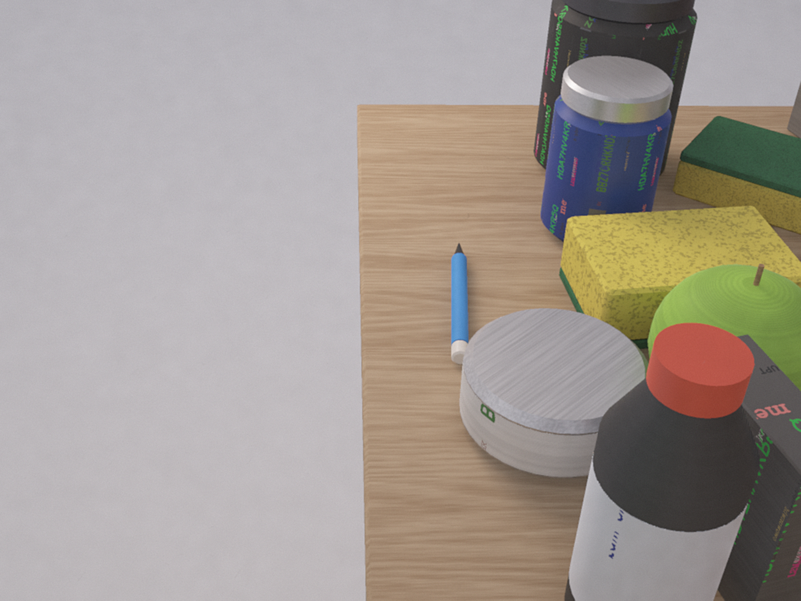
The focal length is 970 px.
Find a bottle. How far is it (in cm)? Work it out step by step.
Pixel: (669, 475)
Edges: (593, 453), (752, 486)
Span in pixels = sqrt((752 - 593)^2 + (486 - 453)^2) = 162 px
Physical span: about 5.0 cm
Depth = focal length * physical span / span in pixels = 970 * 5.0 / 162 = 29.9 cm
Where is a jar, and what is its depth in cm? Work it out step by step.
Pixel: (605, 140)
Edges: (599, 214), (620, 57)
Span in pixels = sqrt((620 - 599)^2 + (214 - 57)^2) = 158 px
Physical span: about 8.9 cm
Depth = focal length * physical span / span in pixels = 970 * 8.9 / 158 = 54.6 cm
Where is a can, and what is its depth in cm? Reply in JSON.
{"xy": [545, 388], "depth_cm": 42.2}
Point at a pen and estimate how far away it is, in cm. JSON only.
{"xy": [459, 306], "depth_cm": 51.1}
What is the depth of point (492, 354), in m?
0.440
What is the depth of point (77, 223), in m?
2.116
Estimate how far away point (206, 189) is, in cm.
224.3
